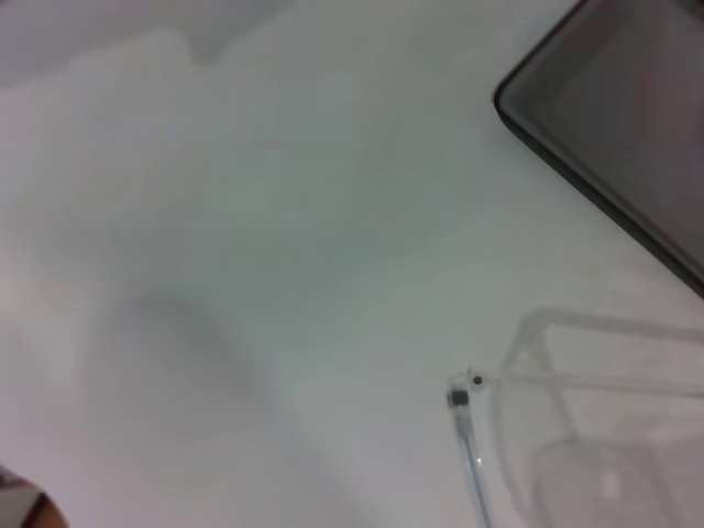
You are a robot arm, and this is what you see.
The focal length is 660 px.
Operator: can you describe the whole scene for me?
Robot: it's a blurry view looking down at a pale, whitish surface with soft shadows on it. a dark grey item with a black rim pokes in at the upper right, and a clear, see-through item sits at the lower right. a bit of something brown and grey shows at the lower left corner.
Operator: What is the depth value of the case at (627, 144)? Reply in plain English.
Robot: That's 22.2 cm.
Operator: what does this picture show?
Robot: a pale surface with a dark, black-rimmed item and a clear, see-through item along its right side.
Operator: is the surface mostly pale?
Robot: yes, it's whitish grey
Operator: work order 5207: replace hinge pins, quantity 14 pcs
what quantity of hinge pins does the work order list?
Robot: 14 pcs
